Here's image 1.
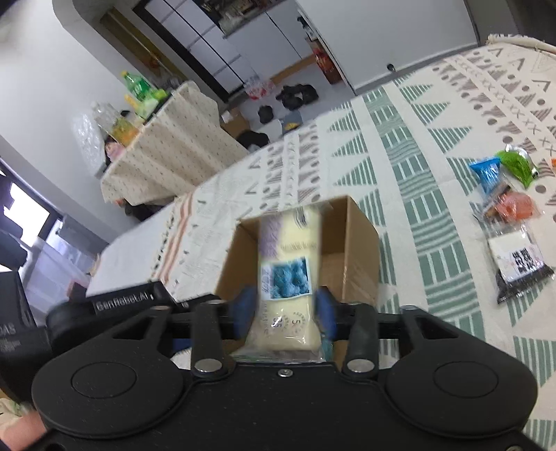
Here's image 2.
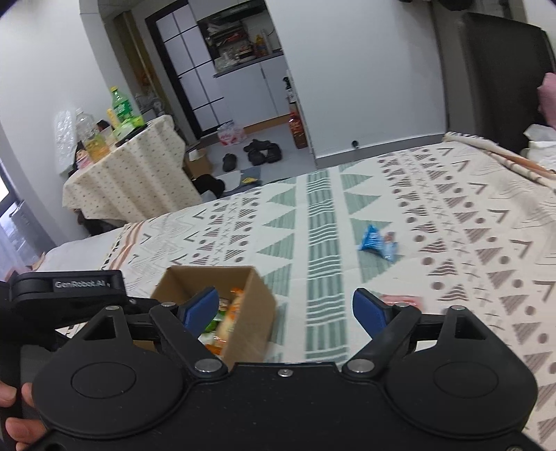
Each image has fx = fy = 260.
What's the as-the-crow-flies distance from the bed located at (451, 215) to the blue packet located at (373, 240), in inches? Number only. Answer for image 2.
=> 6.3
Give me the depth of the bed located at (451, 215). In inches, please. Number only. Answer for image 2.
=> 15.1
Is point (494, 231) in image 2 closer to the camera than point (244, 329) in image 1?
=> no
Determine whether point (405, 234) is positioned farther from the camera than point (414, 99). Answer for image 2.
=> no
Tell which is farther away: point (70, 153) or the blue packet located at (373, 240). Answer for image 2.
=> point (70, 153)
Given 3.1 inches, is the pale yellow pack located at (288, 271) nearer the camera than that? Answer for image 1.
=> no
